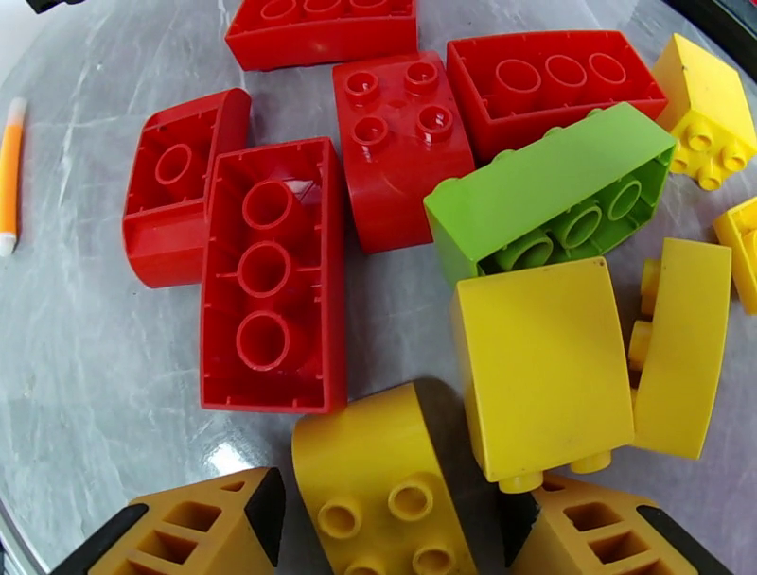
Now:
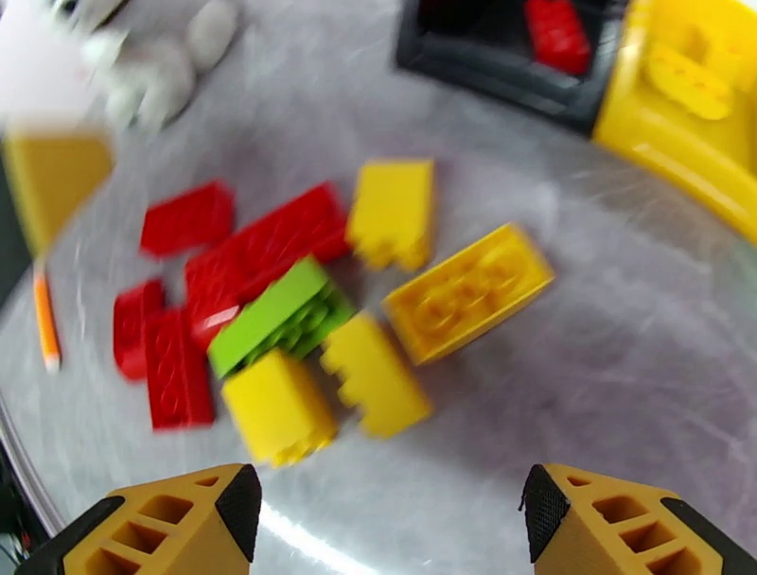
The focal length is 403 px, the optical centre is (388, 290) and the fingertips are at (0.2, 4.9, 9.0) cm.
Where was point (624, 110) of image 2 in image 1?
out of view
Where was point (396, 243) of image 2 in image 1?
[732, 144]
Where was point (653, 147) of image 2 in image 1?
out of view
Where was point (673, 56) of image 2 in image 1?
out of view
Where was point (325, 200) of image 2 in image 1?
[628, 51]
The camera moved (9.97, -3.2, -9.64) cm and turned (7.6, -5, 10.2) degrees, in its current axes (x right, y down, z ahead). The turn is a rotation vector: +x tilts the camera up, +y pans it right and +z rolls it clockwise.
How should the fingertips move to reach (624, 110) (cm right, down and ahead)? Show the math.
In image 1: out of view, so can't triangulate
Estimated depth ≈ 14.5 cm
Right of the camera ≈ 11.0 cm
Down from the camera ≈ -8.4 cm
Offset = (right, down, depth) − fingertips = (11.0, -8.4, 14.5) − (0.2, 4.9, 9.0) = (10.8, -13.3, 5.5) cm
Would closing now pinch that exact spot? no
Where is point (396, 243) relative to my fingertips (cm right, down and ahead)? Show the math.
In image 1: (732, 144)
Lens distortion: too large to triangulate
Estimated depth ≈ 17.1 cm
Right of the camera = (x − centre x) × depth ÷ focal length = (396 − 388) × 17.1 ÷ 403 = 0.3 cm
Down from the camera = (y − centre y) × depth ÷ focal length = (243 − 290) × 17.1 ÷ 403 = -2.0 cm
Offset = (right, down, depth) − fingertips = (0.3, -2.0, 17.1) − (0.2, 4.9, 9.0) = (0.1, -6.9, 8.1) cm
Would closing now pinch that exact spot? no
